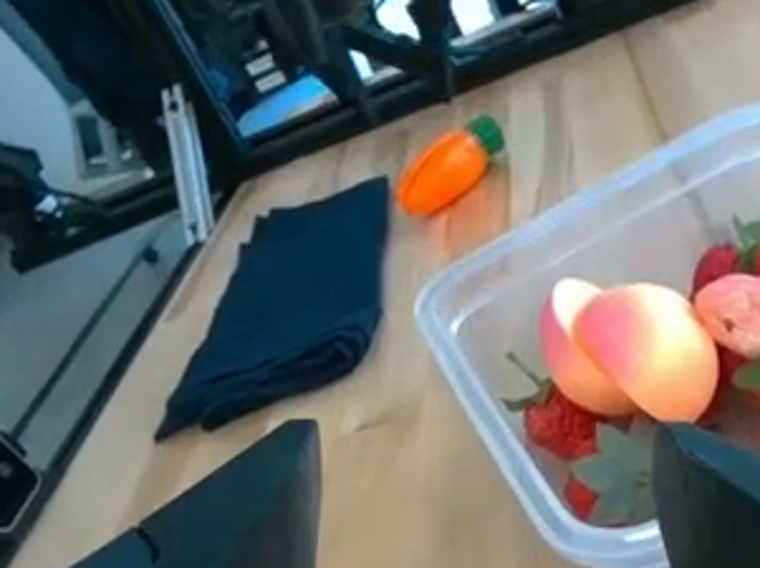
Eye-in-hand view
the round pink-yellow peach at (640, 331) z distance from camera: 25 centimetres
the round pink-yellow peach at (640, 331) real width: 5 centimetres
